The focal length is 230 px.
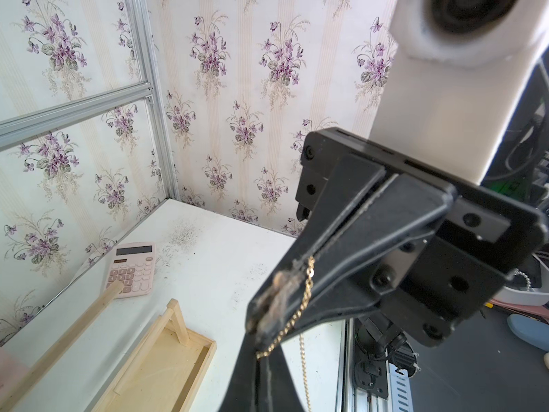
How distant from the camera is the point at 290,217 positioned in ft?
2.816

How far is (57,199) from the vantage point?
1.786ft

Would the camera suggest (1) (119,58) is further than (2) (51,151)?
Yes

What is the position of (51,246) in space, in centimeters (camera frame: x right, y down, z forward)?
(-56.4, 9.6, 55.3)

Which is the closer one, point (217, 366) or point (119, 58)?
point (217, 366)

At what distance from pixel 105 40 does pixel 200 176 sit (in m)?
0.452

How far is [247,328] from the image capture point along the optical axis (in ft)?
0.251

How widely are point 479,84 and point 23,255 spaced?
78.0 centimetres

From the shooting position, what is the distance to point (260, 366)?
7.2cm

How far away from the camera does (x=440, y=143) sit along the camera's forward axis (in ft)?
0.349

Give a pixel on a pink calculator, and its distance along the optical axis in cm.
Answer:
[132,269], 61.9 cm

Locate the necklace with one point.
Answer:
[293,320]

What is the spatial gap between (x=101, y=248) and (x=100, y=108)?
1.289 feet

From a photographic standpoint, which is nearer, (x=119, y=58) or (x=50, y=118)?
(x=50, y=118)

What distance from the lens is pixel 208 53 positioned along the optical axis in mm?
637

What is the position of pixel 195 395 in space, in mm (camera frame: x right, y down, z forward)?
(-156, 347, 447)

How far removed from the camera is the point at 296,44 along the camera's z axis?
57.1 centimetres

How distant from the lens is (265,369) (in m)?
0.070

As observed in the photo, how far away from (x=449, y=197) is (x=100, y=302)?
41.3cm
